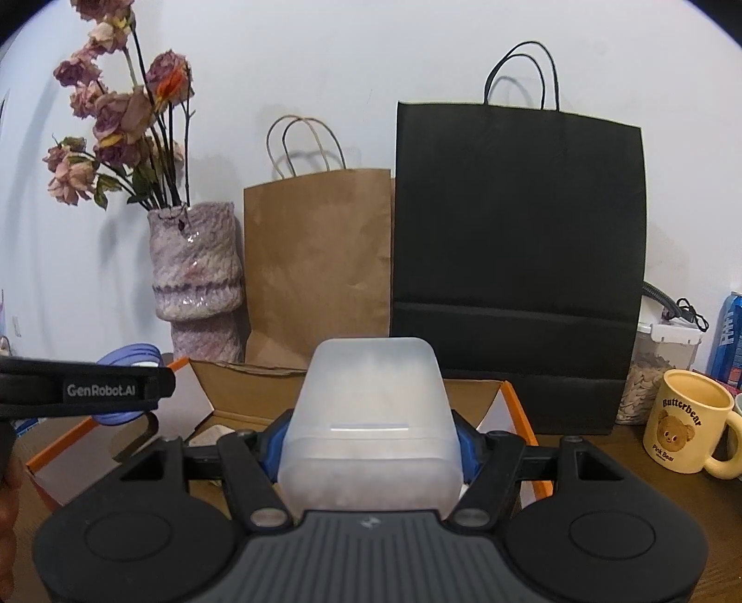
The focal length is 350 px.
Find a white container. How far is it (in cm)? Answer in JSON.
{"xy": [372, 440], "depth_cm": 9.0}
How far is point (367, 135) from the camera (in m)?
0.400
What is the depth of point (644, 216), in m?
0.244
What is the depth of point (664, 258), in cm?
34.4
